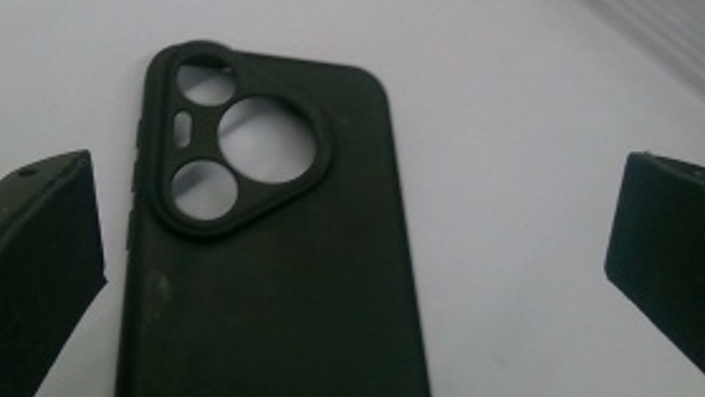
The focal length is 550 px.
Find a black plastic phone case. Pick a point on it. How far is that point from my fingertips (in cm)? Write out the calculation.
Where the fingertips would meet: at (344, 176), depth ≈ 11.2 cm
Black plastic phone case: at (274, 380), depth ≈ 13.0 cm
Ahead = object depth - fingertip depth = 13.0 - 11.2 = 1.8 cm
Right of the fingertips ≈ -1.5 cm
Down from the fingertips ≈ 4.9 cm
Straight-line distance = √(ahead² + right² + down²) = √(1.8² + (-1.5)² + 4.9²) = 5.4 cm
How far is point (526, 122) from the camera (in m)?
0.205
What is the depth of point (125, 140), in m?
0.161
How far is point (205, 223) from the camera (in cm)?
14.2
